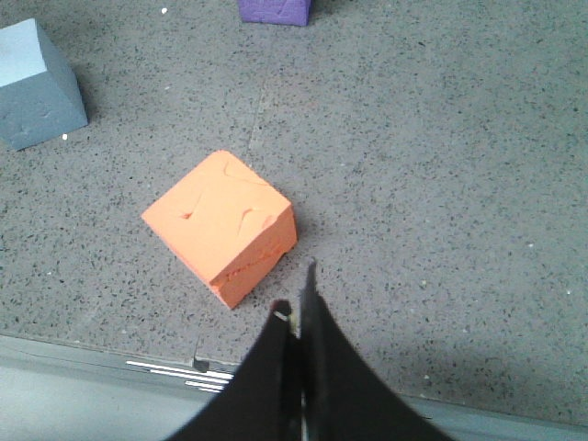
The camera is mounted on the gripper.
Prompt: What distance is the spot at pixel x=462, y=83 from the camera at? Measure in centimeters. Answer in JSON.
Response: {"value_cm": 35.6}

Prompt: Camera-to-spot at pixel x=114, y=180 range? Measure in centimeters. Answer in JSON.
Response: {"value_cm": 33.8}

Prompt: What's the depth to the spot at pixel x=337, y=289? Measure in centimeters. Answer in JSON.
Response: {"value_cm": 28.9}

